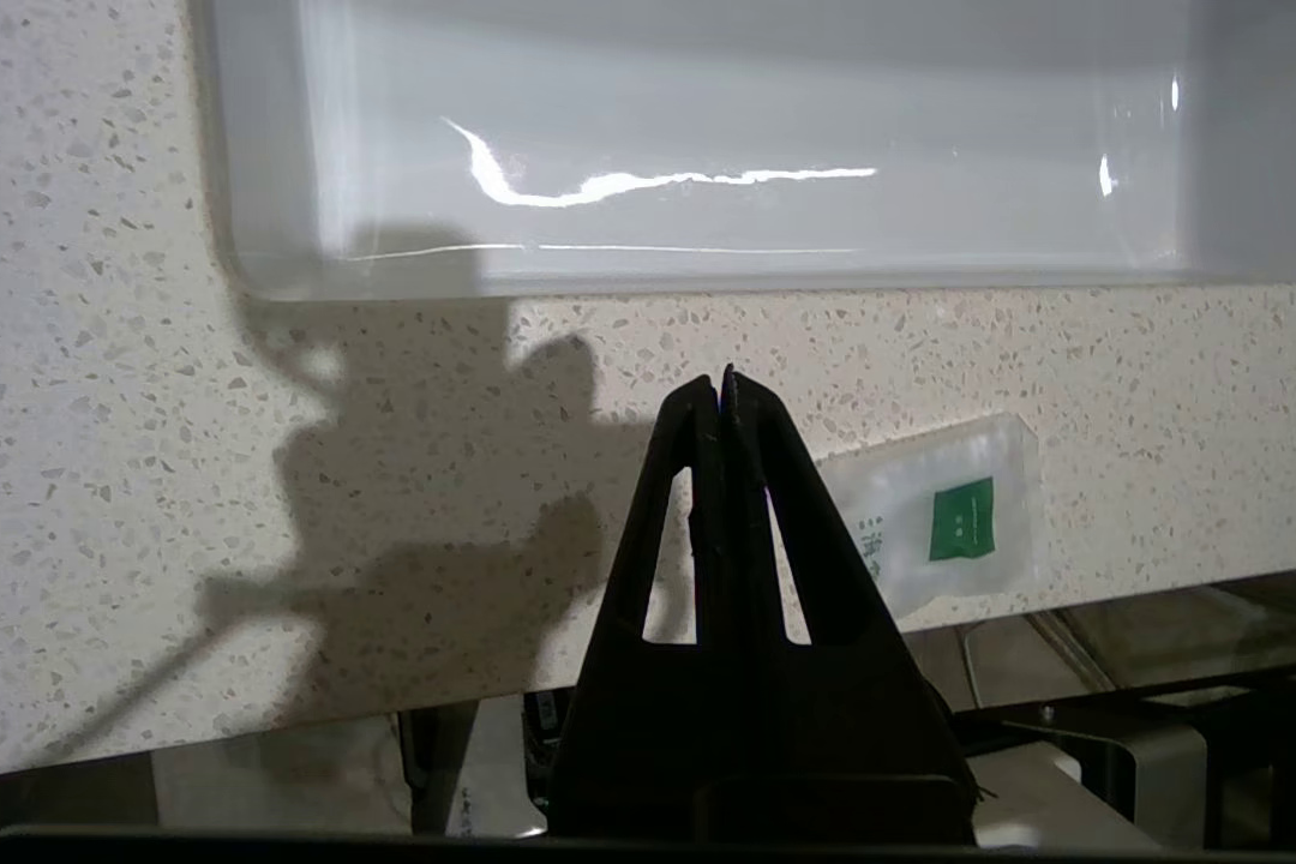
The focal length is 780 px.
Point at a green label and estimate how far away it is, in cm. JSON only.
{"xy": [960, 505], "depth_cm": 29.0}
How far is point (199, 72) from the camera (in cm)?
21.4
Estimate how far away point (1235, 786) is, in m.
0.50
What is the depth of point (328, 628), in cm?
25.2
